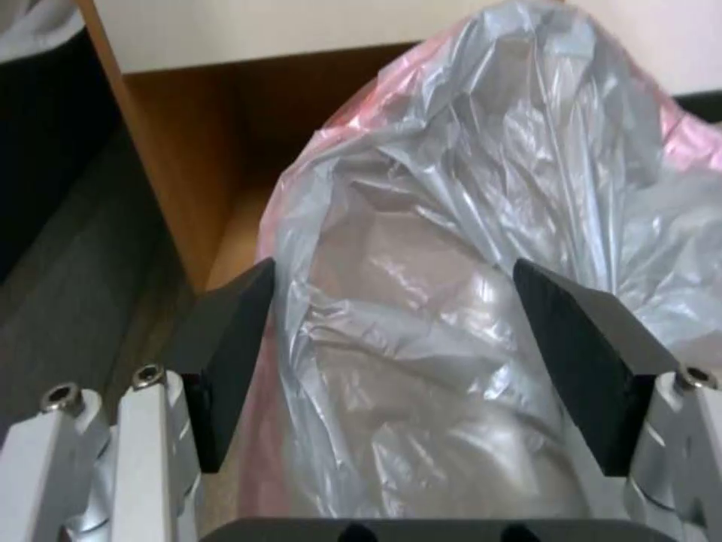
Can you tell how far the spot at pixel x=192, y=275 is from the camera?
It's about 17.7 inches away.

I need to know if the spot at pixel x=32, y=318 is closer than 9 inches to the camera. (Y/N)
N.

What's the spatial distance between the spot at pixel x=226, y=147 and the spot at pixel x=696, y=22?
About 29.5 inches, straight-line.

